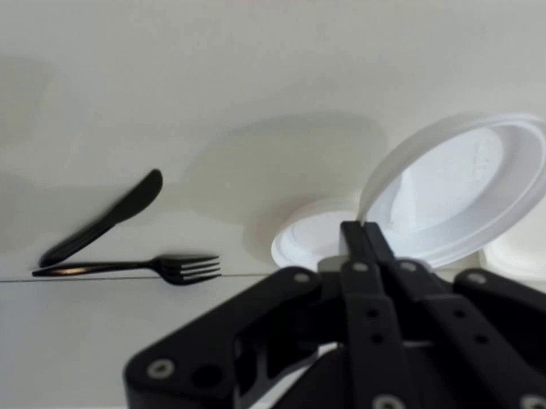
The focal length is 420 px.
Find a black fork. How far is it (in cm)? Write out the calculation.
Location: (182, 268)
Opposite edges: (38, 270), (219, 270)
Apparent size = 219 - 38 = 181 px
True size ~ 14.6 cm
Depth = focal length * true size / apparent size = 420 * 14.6 / 181 = 33.9 cm
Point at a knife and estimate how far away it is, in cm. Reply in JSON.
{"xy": [141, 195], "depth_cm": 26.5}
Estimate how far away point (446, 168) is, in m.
0.184
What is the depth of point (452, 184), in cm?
19.3
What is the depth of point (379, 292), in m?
0.110
